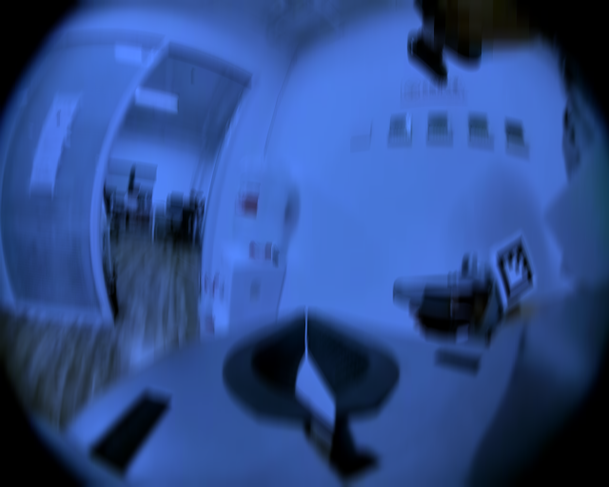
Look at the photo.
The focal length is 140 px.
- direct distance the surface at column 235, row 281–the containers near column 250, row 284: 77mm
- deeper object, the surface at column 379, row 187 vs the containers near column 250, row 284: the containers near column 250, row 284
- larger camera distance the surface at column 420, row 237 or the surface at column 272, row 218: the surface at column 272, row 218
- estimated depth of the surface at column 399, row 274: 377mm
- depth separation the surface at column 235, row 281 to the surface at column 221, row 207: 493mm
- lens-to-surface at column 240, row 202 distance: 597mm
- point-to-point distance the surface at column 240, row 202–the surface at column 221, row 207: 599mm
